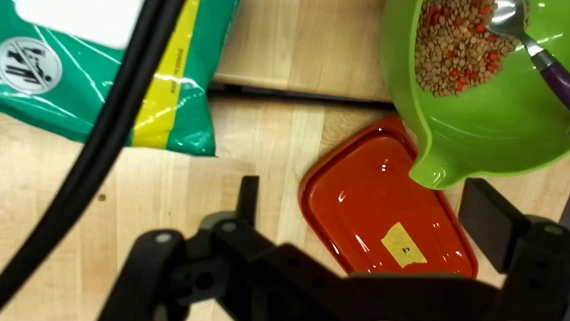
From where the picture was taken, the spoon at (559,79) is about 0.26 m away.
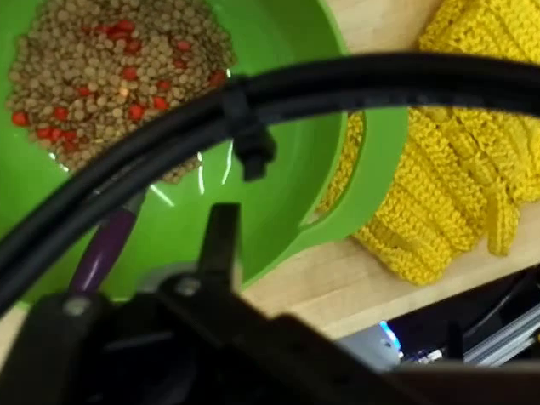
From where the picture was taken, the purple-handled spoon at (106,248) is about 0.30 m away.
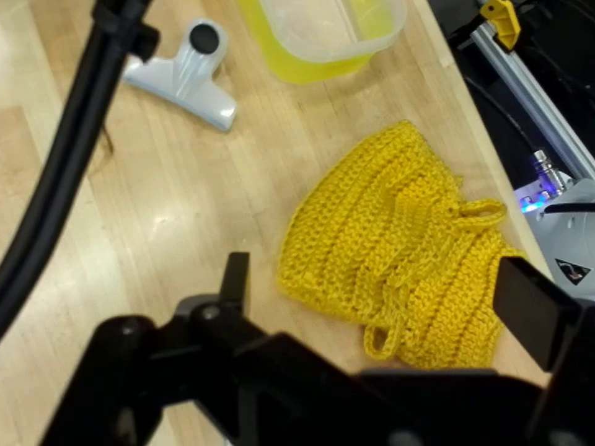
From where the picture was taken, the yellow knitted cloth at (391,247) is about 0.34 m away.
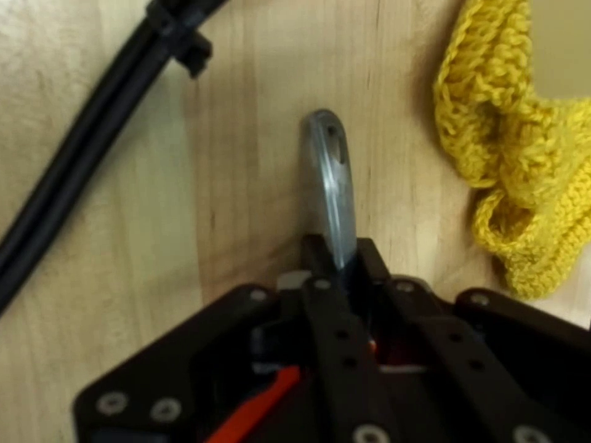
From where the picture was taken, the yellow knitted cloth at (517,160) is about 0.19 m away.
